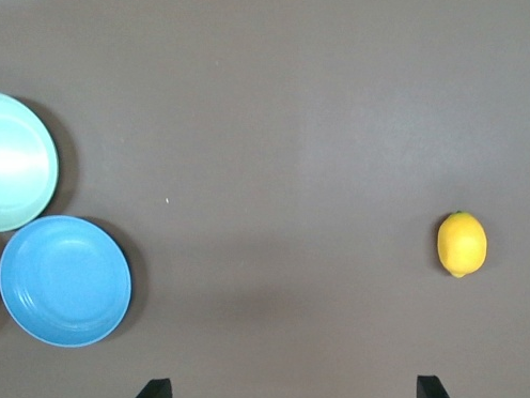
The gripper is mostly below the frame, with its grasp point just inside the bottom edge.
**Robot, is the lemon under 40 inches from your finger tips? Reply YES or NO.**
YES.

